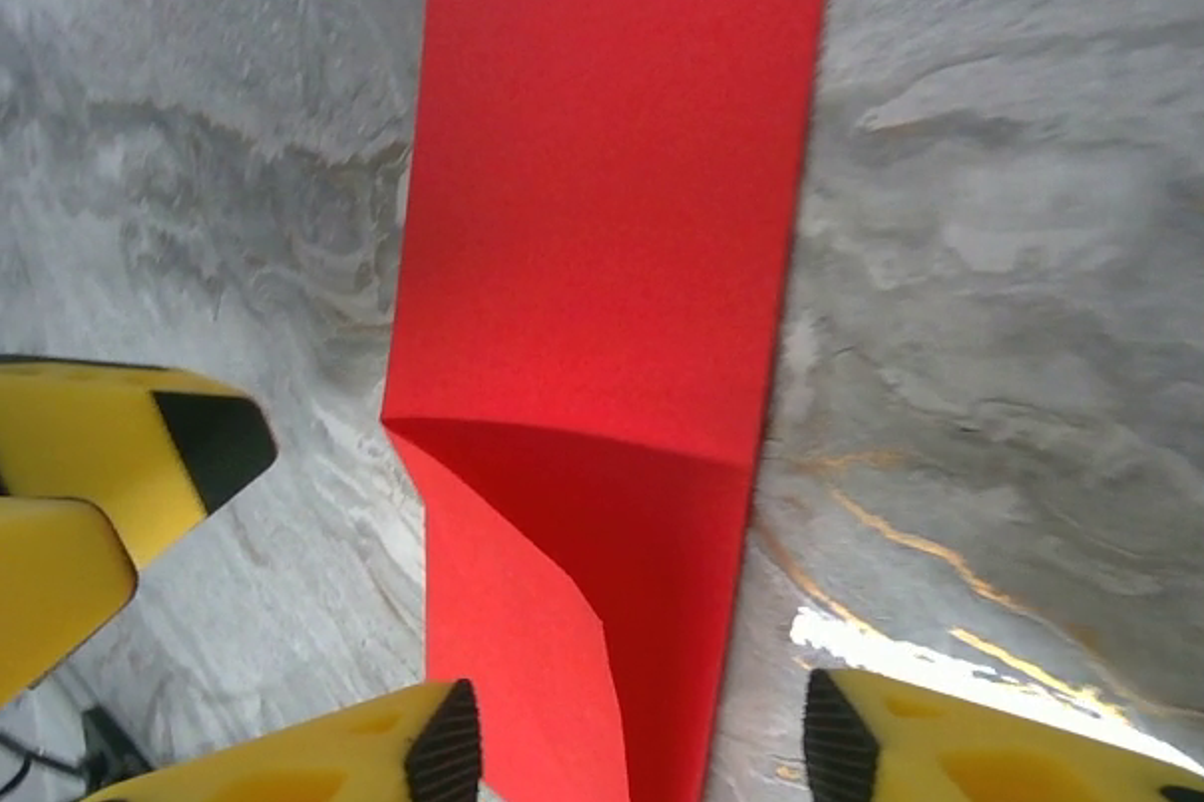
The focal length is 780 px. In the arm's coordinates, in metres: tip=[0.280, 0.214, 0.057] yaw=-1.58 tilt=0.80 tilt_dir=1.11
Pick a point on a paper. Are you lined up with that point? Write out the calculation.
Paper: pixel (609, 198)
Where the gripper would land if lowered straight down: (821, 608)
Offset right in the image ≈ -0.042 m
Offset up in the image ≈ 0.069 m
Image right, in the arm's axes = (cos(yaw), sin(yaw)) = (cos(-1.58), sin(-1.58)) = (-0.009, -1.000)
Image up, in the arm's axes = (-sin(yaw), cos(yaw)) = (1.000, -0.009)
Move = offset right · image right + offset up · image up = -0.042 · (-0.009, -1.000) + 0.069 · (1.000, -0.009) = (0.069, 0.041) m
New position = tip + move = (0.280, 0.214) + (0.069, 0.041) = (0.349, 0.255) m
Length of the move = √(0.069² + 0.041²) = 0.080 m
Lined up (within 0.02 m)? 0.080 ≥ 0.02, so no
